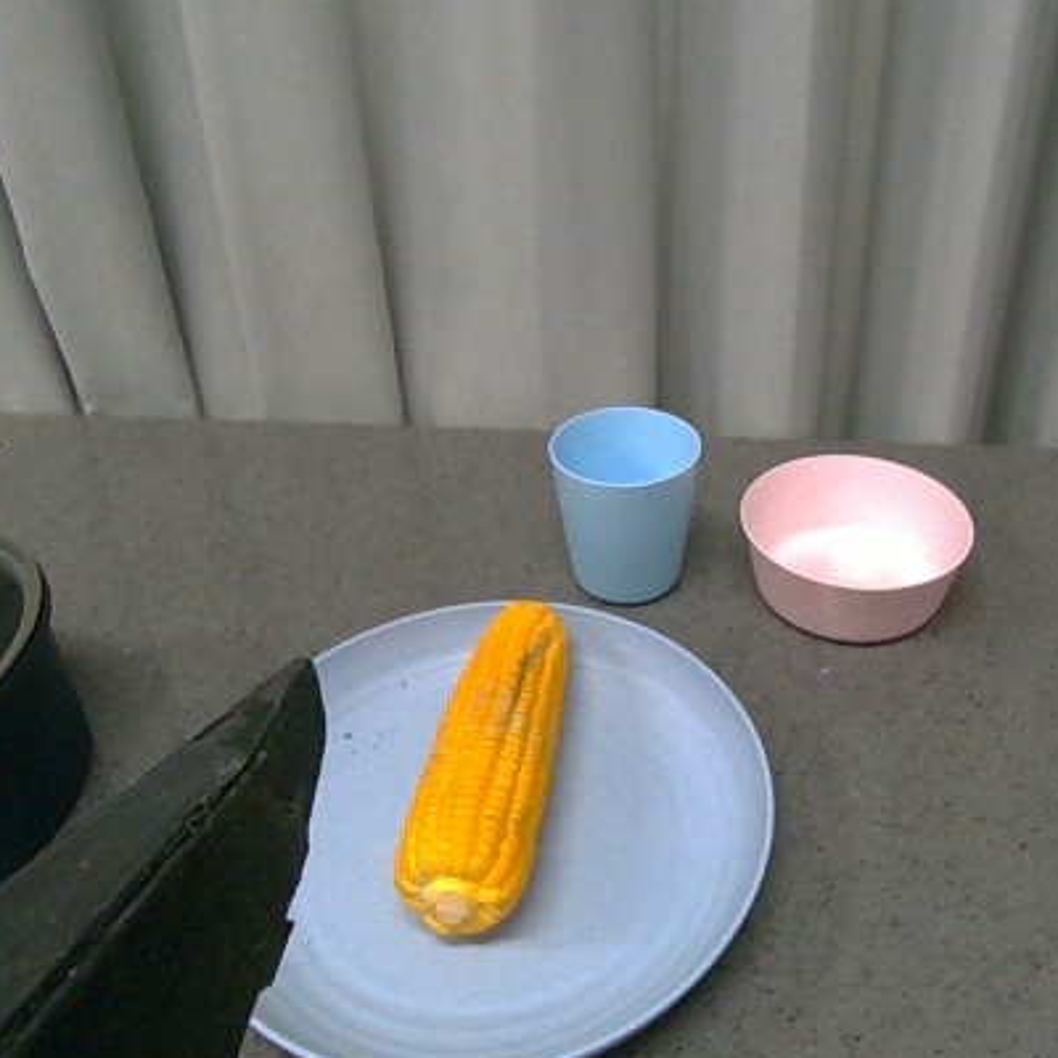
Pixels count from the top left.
Q1. What distance is the corn at (474, 818) from the camera at?
A1. 0.373 m or so.

Q2. How wide do my fingers need to spread to hold the corn at (474, 818)?
A2. It measures about 0.047 m.

